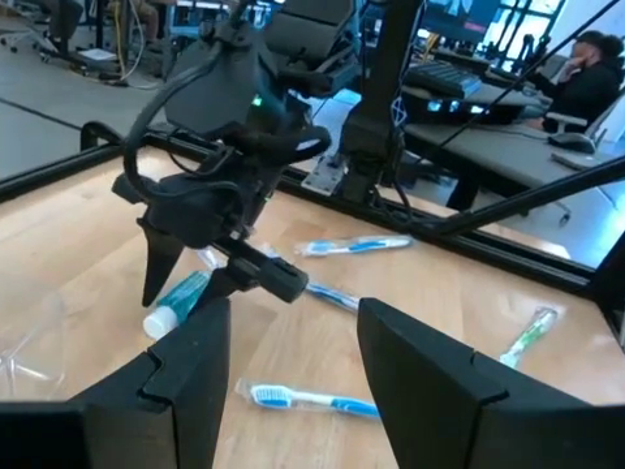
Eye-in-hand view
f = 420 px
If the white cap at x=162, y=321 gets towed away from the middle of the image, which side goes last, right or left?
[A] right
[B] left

[A]

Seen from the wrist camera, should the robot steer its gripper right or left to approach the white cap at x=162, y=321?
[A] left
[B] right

[A]

